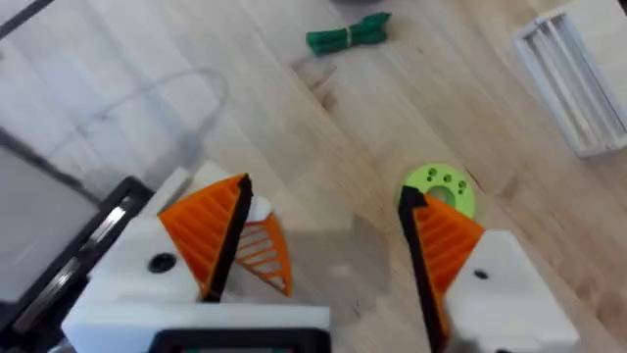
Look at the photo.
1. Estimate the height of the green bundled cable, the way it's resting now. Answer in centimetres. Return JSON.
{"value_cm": 2.8}
